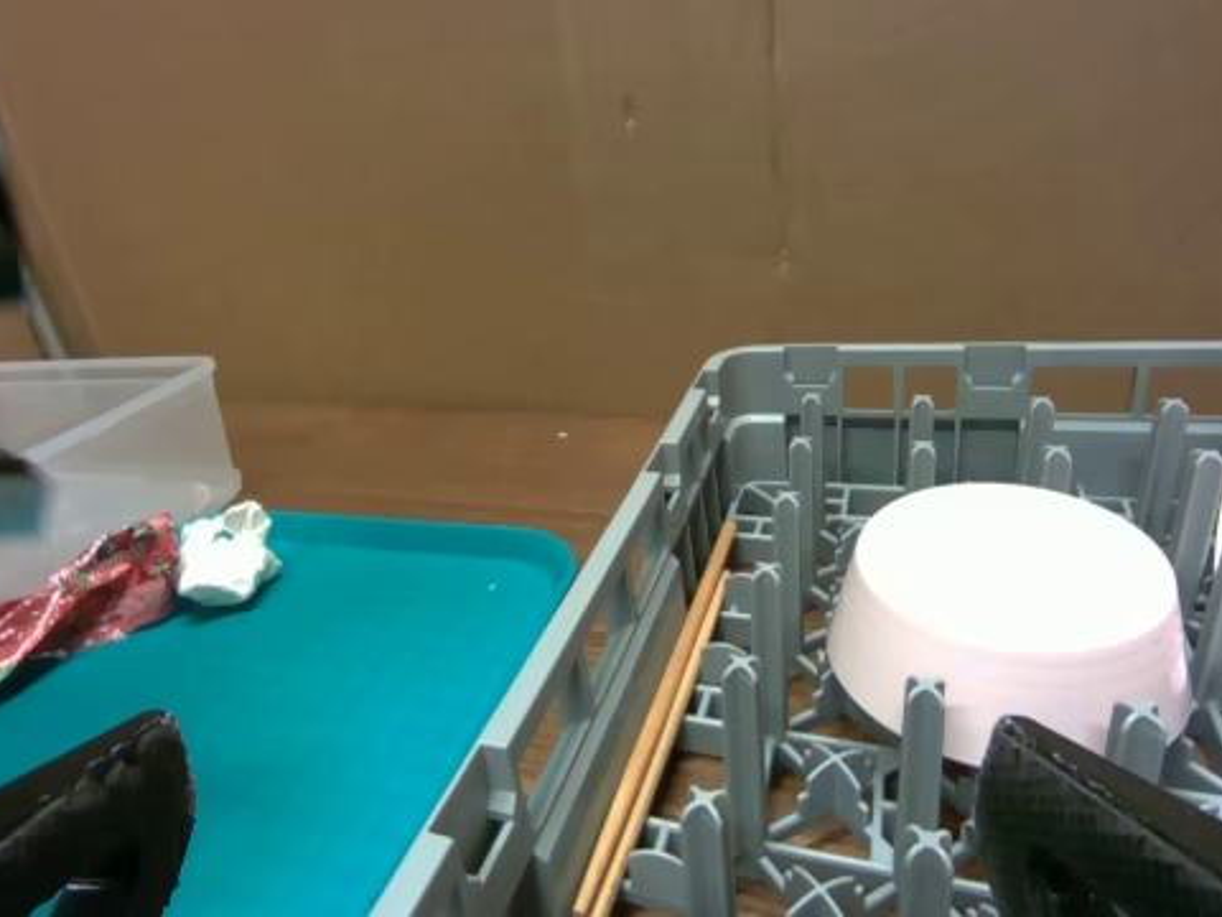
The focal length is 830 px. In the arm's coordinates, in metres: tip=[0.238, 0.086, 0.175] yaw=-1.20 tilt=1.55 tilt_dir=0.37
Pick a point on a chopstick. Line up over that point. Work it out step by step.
Chopstick: at (647, 762)
Where the gripper would land: below the image
Offset right in the image ~ 0.005 m
Offset up in the image ~ 0.150 m
Image right, in the arm's axes = (cos(yaw), sin(yaw)) = (cos(-1.20), sin(-1.20)) = (0.362, -0.932)
Image up, in the arm's axes = (-sin(yaw), cos(yaw)) = (0.932, 0.362)
Move = offset right * image right + offset up * image up = 0.005 * (0.362, -0.932) + 0.150 * (0.932, 0.362) = (0.142, 0.050) m
Target = tip + move = (0.238, 0.086) + (0.142, 0.050) = (0.380, 0.136) m
Distance to move = sqrt(0.142**2 + 0.050**2) = 0.151 m
Lined up already (within 0.02 m)? 0.151 >= 0.02, so no
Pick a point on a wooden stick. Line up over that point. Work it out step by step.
Wooden stick: at (709, 584)
Where the gripper would land: below the image
Offset right in the image ~ 0.040 m
Offset up in the image ~ 0.260 m
Image right, in the arm's axes = (cos(yaw), sin(yaw)) = (cos(-1.20), sin(-1.20)) = (0.362, -0.932)
Image up, in the arm's axes = (-sin(yaw), cos(yaw)) = (0.932, 0.362)
Move = offset right * image right + offset up * image up = 0.040 * (0.362, -0.932) + 0.260 * (0.932, 0.362) = (0.257, 0.057) m
Target = tip + move = (0.238, 0.086) + (0.257, 0.057) = (0.495, 0.143) m
Distance to move = sqrt(0.257**2 + 0.057**2) = 0.263 m
Lined up already (within 0.02 m)? 0.263 >= 0.02, so no
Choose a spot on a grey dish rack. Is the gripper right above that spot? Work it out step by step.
Grey dish rack: at (856, 459)
Where the gripper would land: below the image
Offset right in the image ~ 0.140 m
Offset up in the image ~ 0.359 m
Image right, in the arm's axes = (cos(yaw), sin(yaw)) = (cos(-1.20), sin(-1.20)) = (0.362, -0.932)
Image up, in the arm's axes = (-sin(yaw), cos(yaw)) = (0.932, 0.362)
Move = offset right * image right + offset up * image up = 0.140 * (0.362, -0.932) + 0.359 * (0.932, 0.362) = (0.385, -0.001) m
Target = tip + move = (0.238, 0.086) + (0.385, -0.001) = (0.623, 0.085) m
Distance to move = sqrt(0.385**2 + (-0.001)**2) = 0.385 m
Lined up (within 0.02 m)? 0.385 >= 0.02, so no
